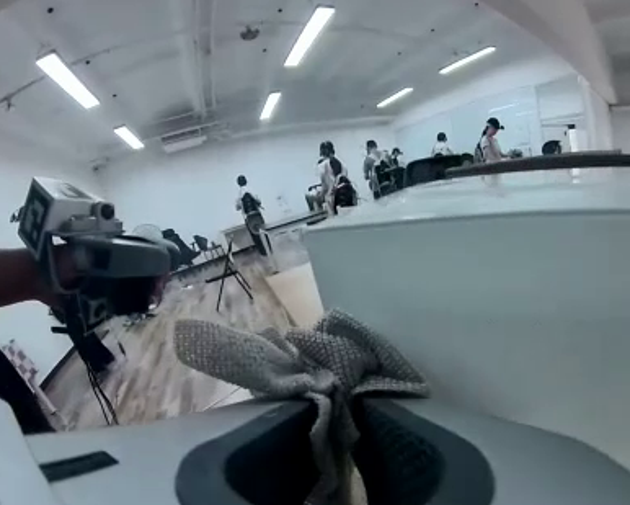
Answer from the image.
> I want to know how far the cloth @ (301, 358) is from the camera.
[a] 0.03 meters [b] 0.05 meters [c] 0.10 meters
[c]
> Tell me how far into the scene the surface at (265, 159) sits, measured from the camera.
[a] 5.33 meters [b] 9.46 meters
[a]
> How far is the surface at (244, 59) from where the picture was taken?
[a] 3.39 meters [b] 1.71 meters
[a]
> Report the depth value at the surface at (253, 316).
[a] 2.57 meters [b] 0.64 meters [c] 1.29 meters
[a]
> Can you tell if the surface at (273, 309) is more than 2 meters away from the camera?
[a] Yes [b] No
[a]
